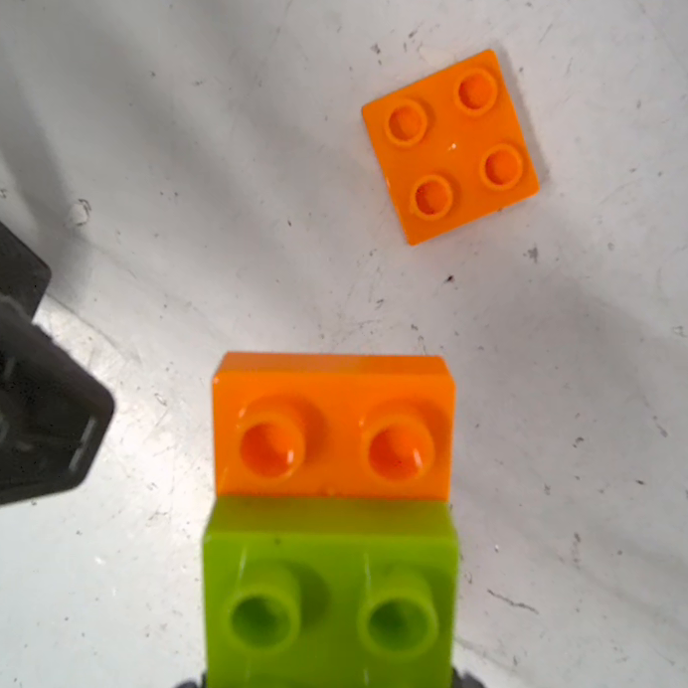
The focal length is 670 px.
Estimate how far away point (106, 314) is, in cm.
16.8
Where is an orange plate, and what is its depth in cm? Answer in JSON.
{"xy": [333, 428], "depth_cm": 8.8}
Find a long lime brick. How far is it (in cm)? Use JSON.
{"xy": [330, 675], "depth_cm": 8.3}
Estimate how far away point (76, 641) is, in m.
0.177
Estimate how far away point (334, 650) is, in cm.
8.2
